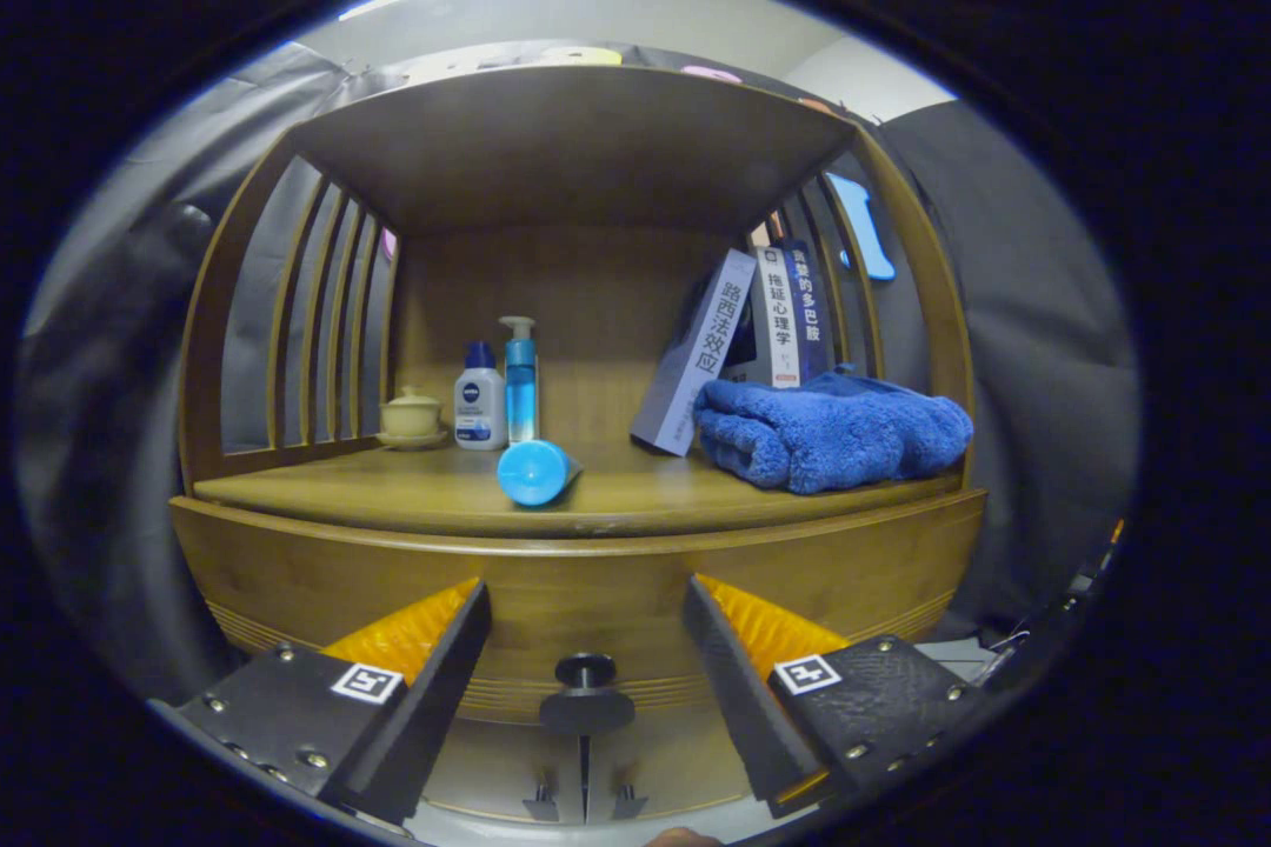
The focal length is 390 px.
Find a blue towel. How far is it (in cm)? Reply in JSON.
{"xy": [837, 433], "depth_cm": 16.9}
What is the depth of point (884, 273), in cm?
53.6
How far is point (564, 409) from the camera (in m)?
0.522
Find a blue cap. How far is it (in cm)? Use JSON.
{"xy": [533, 462], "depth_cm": 17.4}
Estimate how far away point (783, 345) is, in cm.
34.8
